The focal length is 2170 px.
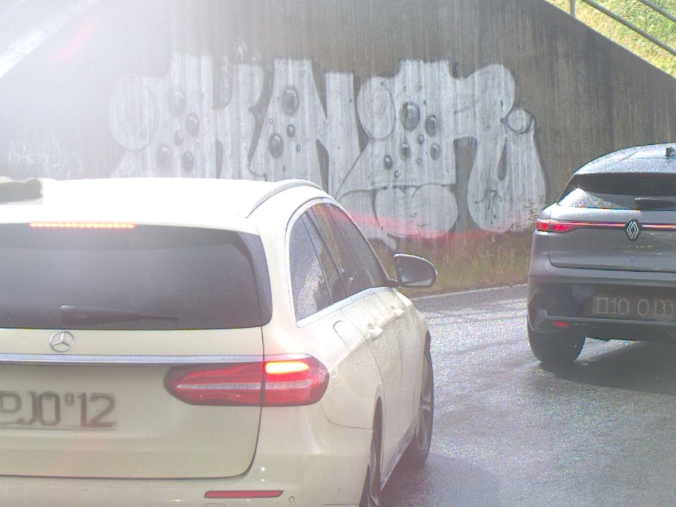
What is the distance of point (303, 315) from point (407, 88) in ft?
52.9

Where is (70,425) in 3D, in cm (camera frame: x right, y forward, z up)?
(-84, 684, -54)

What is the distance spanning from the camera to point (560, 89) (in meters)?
24.9

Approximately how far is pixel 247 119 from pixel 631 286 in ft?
25.9

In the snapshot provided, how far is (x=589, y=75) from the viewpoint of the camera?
2520cm

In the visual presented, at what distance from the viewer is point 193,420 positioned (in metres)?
6.77

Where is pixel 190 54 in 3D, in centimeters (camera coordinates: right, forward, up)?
(-141, 2060, 188)

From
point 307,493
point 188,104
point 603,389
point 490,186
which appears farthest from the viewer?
point 490,186

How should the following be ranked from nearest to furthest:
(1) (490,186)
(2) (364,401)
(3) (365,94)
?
(2) (364,401) < (3) (365,94) < (1) (490,186)

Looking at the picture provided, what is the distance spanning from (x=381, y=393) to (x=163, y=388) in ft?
3.41

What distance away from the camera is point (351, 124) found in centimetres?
2251

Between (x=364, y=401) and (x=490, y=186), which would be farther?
(x=490, y=186)

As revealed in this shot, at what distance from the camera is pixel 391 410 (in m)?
7.69

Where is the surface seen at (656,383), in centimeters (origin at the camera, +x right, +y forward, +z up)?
(205, 1416, -83)

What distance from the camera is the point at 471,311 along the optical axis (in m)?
18.6

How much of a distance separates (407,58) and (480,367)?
862 cm

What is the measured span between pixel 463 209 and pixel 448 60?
1.61m

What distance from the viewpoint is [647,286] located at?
46.1 feet

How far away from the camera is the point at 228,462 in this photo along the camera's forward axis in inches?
268

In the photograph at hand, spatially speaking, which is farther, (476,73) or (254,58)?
(476,73)

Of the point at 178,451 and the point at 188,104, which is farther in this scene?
the point at 188,104

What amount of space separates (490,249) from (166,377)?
17.3 m

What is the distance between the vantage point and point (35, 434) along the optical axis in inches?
267
